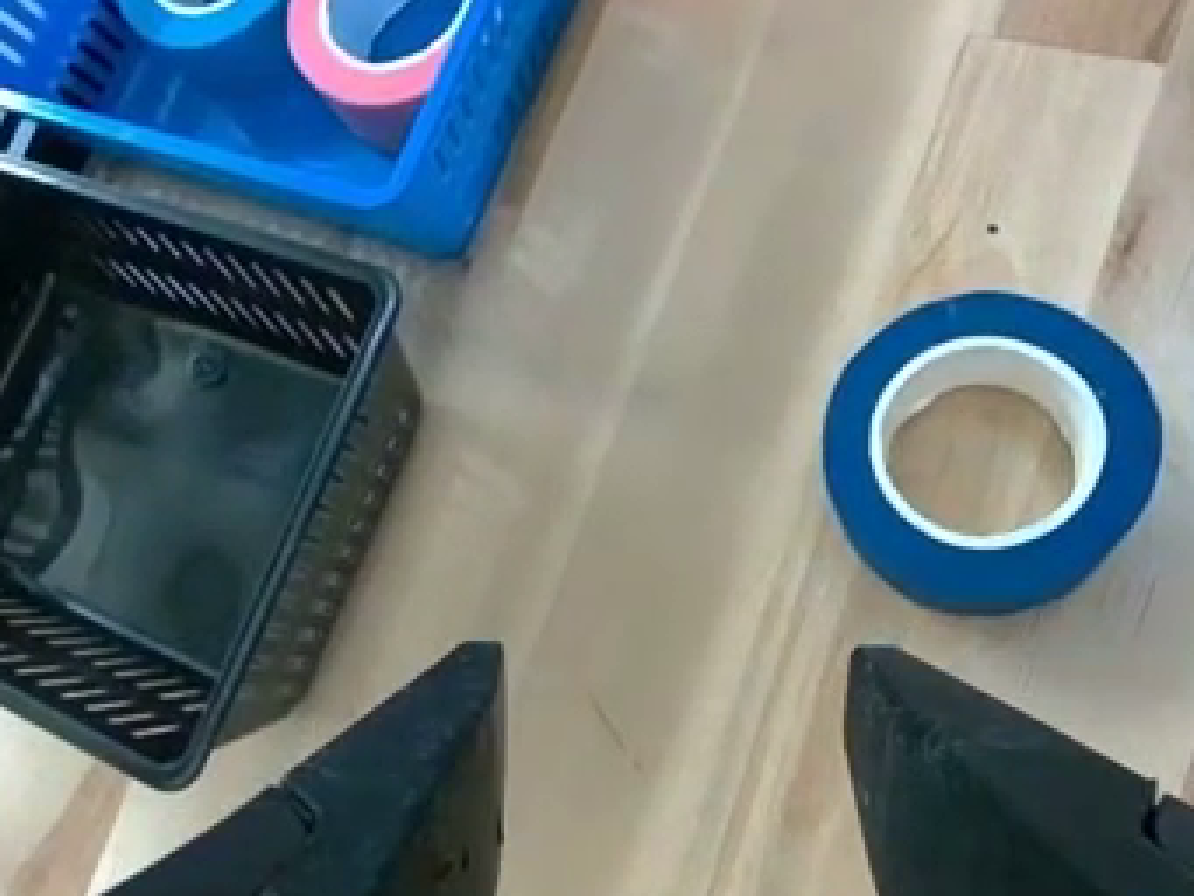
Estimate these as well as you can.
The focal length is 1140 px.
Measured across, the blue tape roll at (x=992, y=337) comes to 6.2 centimeters.
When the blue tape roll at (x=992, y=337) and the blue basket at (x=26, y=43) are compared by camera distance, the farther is the blue basket.
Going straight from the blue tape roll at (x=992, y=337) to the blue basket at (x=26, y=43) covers 25.9 centimeters.
